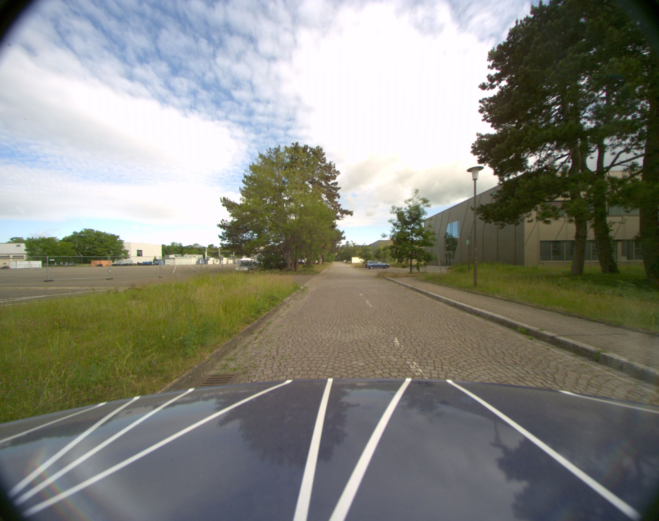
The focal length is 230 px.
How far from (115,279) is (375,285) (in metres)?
22.7

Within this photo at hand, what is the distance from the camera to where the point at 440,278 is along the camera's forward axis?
1435 cm

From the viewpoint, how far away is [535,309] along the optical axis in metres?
6.77

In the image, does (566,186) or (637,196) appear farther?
(566,186)

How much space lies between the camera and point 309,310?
7.94 m

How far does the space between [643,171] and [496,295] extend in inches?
304

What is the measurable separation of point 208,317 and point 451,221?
136ft

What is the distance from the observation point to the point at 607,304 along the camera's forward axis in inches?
270

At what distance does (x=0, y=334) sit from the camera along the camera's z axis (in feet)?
13.6

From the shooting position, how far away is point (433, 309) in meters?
8.00

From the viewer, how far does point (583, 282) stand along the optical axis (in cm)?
1156

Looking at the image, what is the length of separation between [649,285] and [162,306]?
66.9ft

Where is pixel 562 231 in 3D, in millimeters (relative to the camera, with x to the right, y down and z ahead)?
(23224, -3200, 23258)

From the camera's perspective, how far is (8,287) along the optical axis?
15.5 metres

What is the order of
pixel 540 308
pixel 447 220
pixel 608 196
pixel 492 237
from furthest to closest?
pixel 447 220, pixel 492 237, pixel 608 196, pixel 540 308

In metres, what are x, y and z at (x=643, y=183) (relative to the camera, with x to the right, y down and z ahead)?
(12.47, -3.16, 9.23)

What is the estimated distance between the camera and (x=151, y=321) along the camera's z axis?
17.2 ft

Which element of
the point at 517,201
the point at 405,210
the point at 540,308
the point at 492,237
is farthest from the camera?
the point at 492,237

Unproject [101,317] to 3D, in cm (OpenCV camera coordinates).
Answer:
(-534, 126, 538)

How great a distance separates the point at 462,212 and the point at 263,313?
37543 millimetres

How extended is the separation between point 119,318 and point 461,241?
130 ft

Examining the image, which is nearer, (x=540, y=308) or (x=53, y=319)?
(x=53, y=319)

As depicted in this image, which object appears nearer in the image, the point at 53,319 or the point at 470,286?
the point at 53,319
